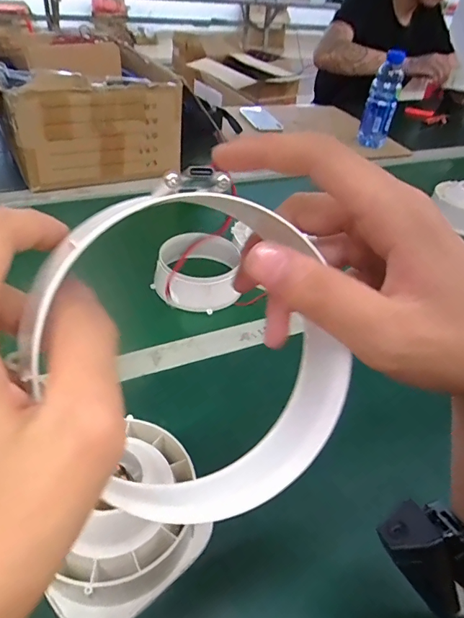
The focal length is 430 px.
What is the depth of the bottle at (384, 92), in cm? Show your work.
Edge pixels: (397, 49), (368, 148)
True span ≈ 25.0 cm
Span in the image = √((397 − 368)² + (148 − 49)²) = 103 px
Distance = focal length × true span / span in the image = 430 × 25.0 / 103 = 104.4 cm
